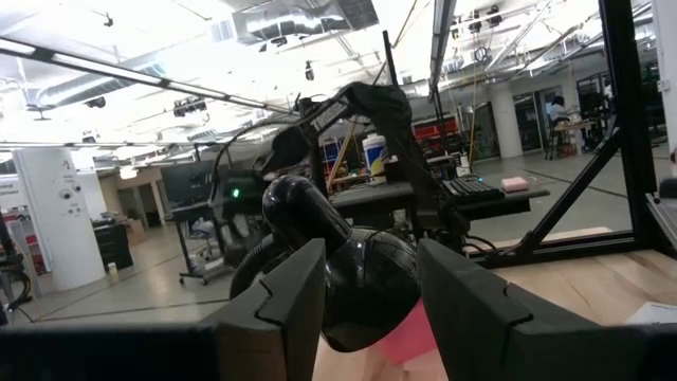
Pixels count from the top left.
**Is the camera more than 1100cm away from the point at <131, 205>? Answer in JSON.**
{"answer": false}

